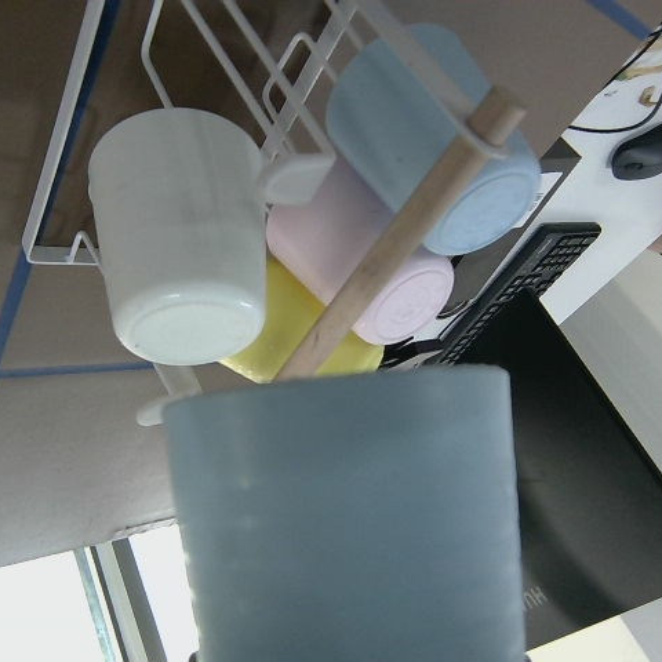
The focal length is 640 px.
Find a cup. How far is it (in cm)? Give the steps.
Pixel: (173, 171)
Endpoints: (171, 110), (187, 364)
Size in the image = √((187 - 171)² + (364 - 110)²) = 255 px
Real size ≈ 10.0 cm
Distance from the camera = focal length · real size / size in the image = 640 · 10.0 / 255 = 25.1 cm
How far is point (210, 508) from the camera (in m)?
0.11
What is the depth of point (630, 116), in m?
0.77
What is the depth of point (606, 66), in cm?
49.5
